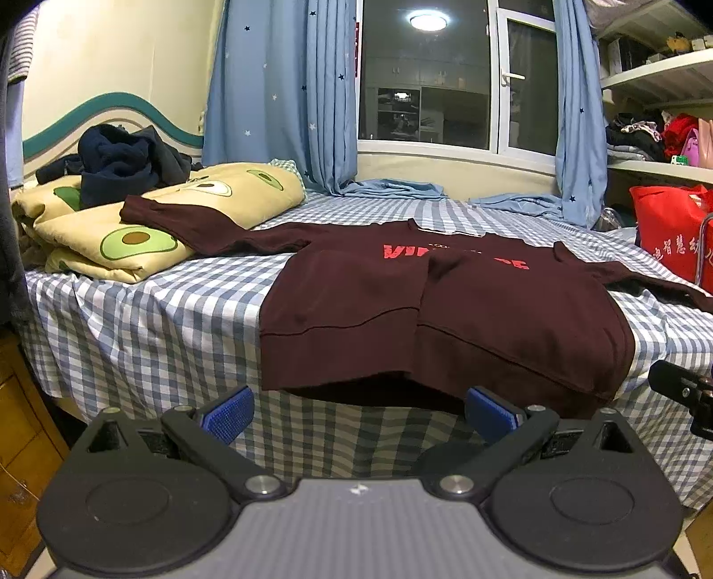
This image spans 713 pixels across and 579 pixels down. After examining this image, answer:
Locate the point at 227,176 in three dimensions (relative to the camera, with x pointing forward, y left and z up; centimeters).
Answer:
(83.3, 38.2, 37.7)

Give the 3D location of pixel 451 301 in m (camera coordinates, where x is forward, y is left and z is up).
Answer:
(0.378, -0.105, 0.009)

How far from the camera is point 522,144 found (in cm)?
159.4

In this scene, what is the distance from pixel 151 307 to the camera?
0.399 meters

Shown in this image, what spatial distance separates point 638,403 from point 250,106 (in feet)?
6.801

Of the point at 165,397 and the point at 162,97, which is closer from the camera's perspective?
the point at 165,397

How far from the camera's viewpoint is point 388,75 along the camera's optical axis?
5.226 ft

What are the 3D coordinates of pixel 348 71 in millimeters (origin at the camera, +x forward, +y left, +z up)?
(1376, 68, 1215)

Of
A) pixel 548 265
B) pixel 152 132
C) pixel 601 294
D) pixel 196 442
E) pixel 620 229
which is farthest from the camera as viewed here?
pixel 620 229

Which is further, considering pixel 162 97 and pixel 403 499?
pixel 162 97

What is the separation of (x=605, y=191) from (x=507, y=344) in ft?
4.835

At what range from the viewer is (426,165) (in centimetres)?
167.8

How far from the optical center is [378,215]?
1057mm

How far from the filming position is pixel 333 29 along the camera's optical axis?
1.246 m

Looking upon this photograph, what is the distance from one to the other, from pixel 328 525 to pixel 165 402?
0.495m

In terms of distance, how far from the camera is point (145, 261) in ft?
1.484

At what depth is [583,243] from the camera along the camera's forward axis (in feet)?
2.961

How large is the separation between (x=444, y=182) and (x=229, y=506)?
1.872 m

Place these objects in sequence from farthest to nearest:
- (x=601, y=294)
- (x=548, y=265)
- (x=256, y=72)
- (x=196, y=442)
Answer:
1. (x=256, y=72)
2. (x=548, y=265)
3. (x=601, y=294)
4. (x=196, y=442)

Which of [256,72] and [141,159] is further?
[256,72]

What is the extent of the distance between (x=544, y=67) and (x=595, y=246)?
56.09 inches

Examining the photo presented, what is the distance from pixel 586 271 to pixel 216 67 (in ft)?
6.892

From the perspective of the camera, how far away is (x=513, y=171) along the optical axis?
5.246 ft
